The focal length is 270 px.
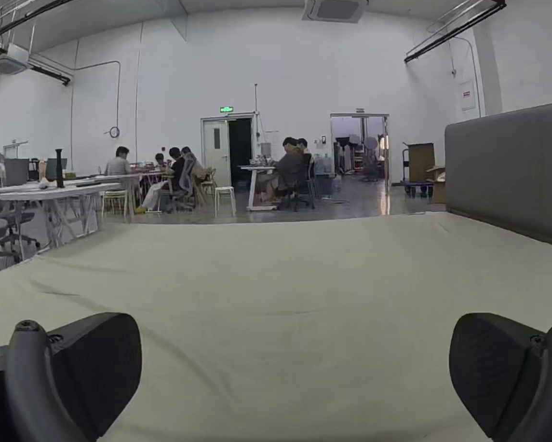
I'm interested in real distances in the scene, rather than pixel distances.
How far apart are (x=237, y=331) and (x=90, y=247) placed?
88.8cm

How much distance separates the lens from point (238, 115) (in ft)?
22.31

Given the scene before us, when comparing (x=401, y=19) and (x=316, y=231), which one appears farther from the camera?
(x=401, y=19)

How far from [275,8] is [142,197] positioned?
6143 millimetres

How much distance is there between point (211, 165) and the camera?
23.446 ft

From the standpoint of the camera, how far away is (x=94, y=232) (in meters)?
1.29

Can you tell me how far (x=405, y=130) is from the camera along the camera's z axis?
22.732 ft

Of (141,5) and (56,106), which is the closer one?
(141,5)

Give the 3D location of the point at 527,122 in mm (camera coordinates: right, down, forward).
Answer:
(963, -337, 704)

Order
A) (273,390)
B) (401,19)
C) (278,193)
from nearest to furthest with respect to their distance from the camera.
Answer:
1. (273,390)
2. (278,193)
3. (401,19)

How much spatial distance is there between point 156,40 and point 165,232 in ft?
25.28

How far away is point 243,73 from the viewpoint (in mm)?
6571

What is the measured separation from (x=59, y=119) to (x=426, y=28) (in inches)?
470.65

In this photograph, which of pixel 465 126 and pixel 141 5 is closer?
pixel 465 126

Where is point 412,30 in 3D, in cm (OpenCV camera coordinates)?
(412.7, -562.4, 618.2)

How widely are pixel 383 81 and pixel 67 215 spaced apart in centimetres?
786.5

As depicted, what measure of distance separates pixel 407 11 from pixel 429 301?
29.208 ft

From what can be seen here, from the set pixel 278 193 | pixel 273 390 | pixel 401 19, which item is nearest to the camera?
pixel 273 390

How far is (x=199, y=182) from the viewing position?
18.477 feet

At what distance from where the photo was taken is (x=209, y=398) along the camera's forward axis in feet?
1.10

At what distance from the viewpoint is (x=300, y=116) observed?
684.4 cm

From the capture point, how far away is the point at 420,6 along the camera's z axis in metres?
5.42

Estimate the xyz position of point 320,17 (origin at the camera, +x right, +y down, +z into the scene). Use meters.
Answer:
(0.714, -3.377, 3.685)
